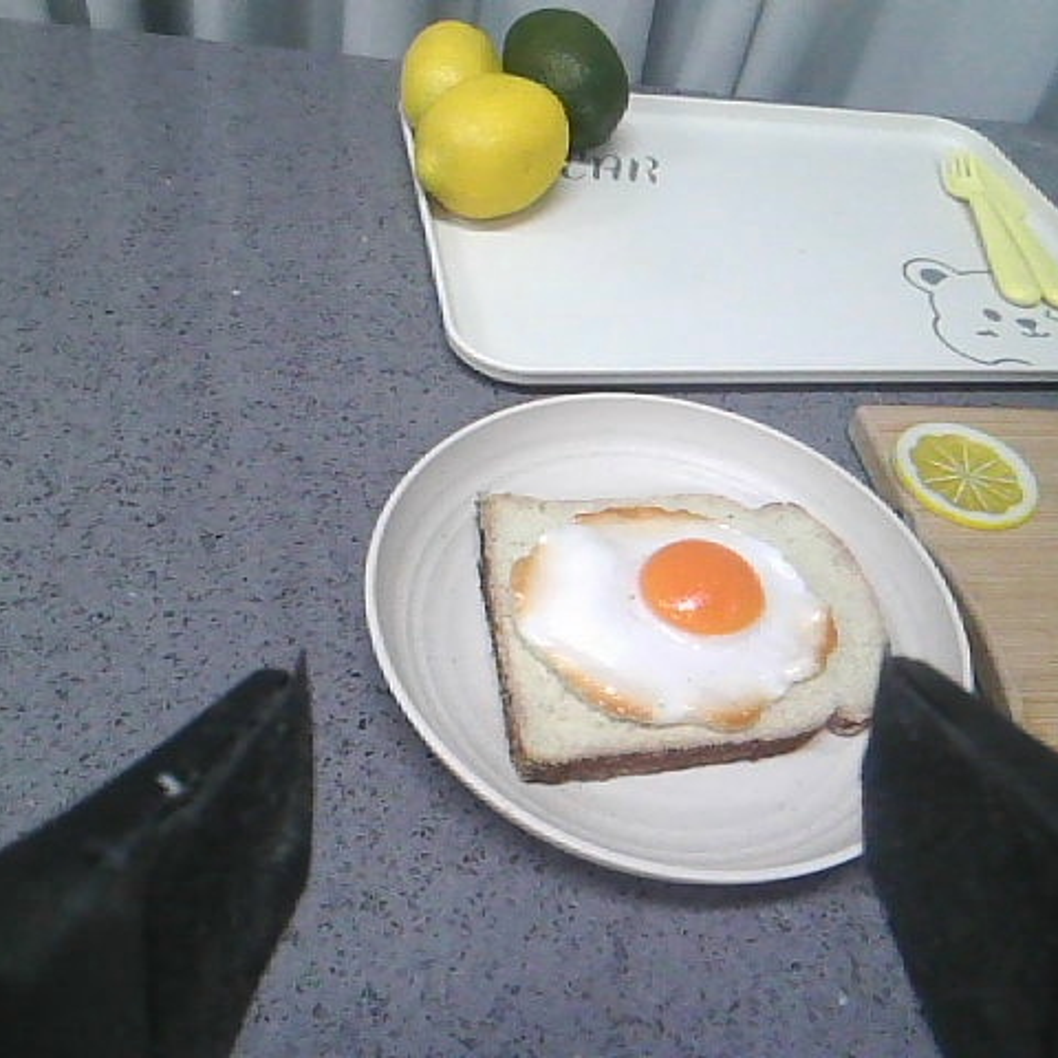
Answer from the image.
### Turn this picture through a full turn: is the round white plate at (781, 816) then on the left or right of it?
right

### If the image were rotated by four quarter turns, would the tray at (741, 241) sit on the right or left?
right

